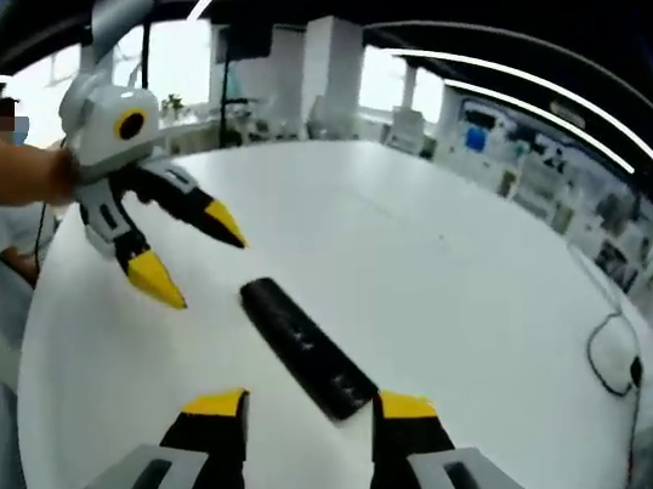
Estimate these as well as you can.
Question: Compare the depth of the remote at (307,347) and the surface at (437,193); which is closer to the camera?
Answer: the remote at (307,347)

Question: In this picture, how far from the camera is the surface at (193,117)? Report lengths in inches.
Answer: about 76.7 in

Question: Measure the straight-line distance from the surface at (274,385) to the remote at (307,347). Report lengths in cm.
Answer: about 3.8 cm

